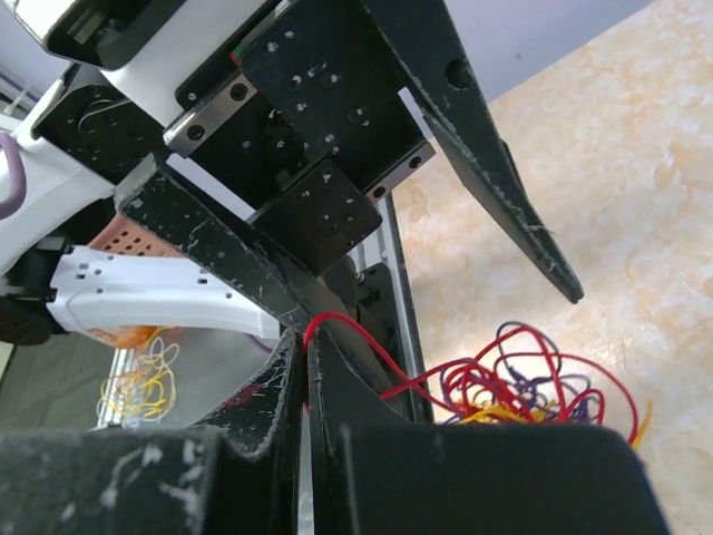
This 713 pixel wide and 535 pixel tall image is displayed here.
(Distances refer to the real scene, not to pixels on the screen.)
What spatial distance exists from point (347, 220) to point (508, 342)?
0.281 metres

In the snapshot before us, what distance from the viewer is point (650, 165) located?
43.6 centimetres

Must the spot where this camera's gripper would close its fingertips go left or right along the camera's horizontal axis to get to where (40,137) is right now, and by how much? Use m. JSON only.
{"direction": "left", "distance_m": 0.153}

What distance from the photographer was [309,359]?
11.7 cm

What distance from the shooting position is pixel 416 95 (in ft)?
0.497

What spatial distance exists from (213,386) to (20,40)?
478 millimetres

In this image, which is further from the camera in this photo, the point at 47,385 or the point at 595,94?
the point at 47,385

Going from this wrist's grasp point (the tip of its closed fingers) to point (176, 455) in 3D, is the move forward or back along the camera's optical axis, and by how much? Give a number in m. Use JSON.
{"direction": "back", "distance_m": 0.117}

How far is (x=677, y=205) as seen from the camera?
1.329ft

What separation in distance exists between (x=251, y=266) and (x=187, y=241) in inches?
0.89

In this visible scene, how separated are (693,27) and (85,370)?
9.961 feet

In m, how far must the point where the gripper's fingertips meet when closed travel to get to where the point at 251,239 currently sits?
0.043

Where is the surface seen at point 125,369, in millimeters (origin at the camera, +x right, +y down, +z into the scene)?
(-388, 171, 779)

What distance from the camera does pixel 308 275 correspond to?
0.632 ft

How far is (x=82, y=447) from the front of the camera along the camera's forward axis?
31 mm

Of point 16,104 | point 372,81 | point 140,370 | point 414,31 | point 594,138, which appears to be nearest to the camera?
point 414,31

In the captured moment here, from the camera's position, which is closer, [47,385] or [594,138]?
[594,138]

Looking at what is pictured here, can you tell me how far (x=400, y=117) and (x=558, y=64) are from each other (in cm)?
46.0

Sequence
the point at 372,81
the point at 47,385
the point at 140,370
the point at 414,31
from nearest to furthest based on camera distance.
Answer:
the point at 414,31 < the point at 372,81 < the point at 140,370 < the point at 47,385

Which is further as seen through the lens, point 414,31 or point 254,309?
point 254,309

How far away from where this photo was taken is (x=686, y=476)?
1.048ft

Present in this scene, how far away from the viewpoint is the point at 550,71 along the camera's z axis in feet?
1.839

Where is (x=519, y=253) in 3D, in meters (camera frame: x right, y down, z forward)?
(0.155, -0.013, 0.471)

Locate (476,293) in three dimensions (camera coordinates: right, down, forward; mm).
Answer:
(116, 26, 479)

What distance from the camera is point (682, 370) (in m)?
0.349

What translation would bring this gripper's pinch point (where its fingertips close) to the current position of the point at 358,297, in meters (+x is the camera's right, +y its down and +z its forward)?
(0.015, 0.012, 0.394)

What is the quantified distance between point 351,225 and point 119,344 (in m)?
0.710
